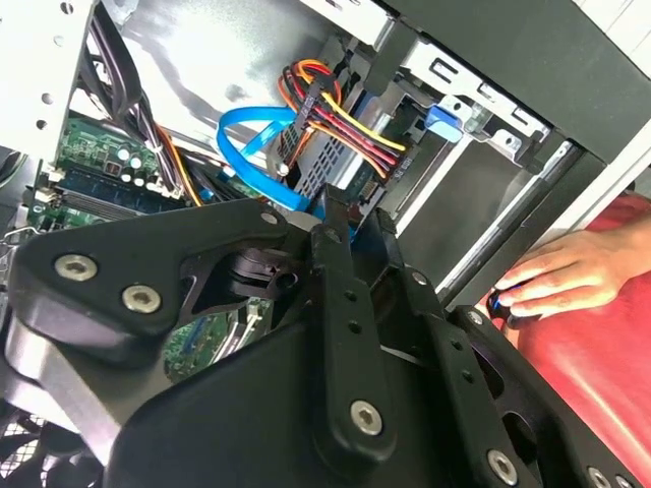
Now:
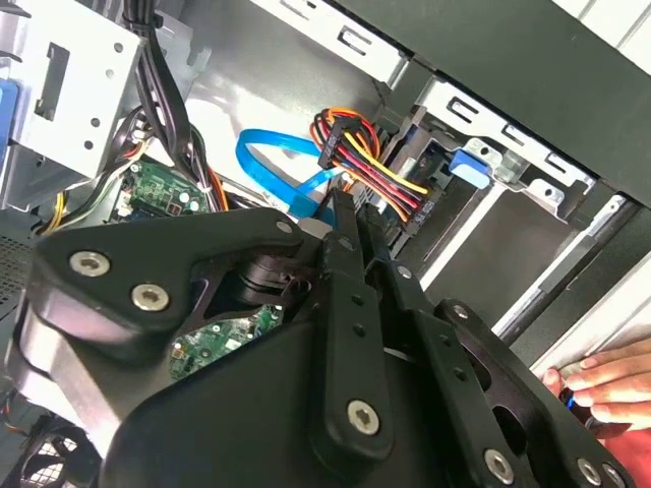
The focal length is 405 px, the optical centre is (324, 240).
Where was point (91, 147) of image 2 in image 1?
[44, 127]
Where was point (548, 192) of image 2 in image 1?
[508, 141]
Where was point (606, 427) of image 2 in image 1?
[521, 320]
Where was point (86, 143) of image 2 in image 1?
[39, 123]
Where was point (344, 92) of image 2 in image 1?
[288, 28]
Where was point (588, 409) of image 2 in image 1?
[508, 308]
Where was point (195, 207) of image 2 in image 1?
[137, 164]
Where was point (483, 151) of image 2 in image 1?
[456, 107]
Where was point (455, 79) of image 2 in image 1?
[439, 42]
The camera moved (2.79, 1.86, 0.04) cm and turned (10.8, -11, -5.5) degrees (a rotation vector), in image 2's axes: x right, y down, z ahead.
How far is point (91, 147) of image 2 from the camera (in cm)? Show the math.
In image 1: (44, 127)
Lens distortion: small
With the camera's turn undone = (44, 127) rotated by (-10.8, 11, 5.5) degrees = (161, 194)
Disparity in x = 161 - 91 = 70 px
Pixels from centre = 161 - 324 = -163 px
Depth = (focal length × move right - pixels from centre × move ahead) / disparity = (405 × 2.79 - (-163) × 0.04) / 70 = (1129.95 - (-6.52)) / 70 = 1136.47 / 70 = 16.2 cm
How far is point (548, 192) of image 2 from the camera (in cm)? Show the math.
In image 1: (508, 141)
Lens distortion: small
With the camera's turn undone = (508, 141) rotated by (-10.8, 11, 5.5) degrees = (612, 236)
Disparity in x = 612 - 548 = 64 px
Pixels from centre = 612 - 324 = 288 px
Depth = (focal length × move right - pixels from centre × move ahead) / disparity = (405 × 2.79 - 288 × 0.04) / 64 = (1129.95 - 11.52) / 64 = 1118.43 / 64 = 17.5 cm
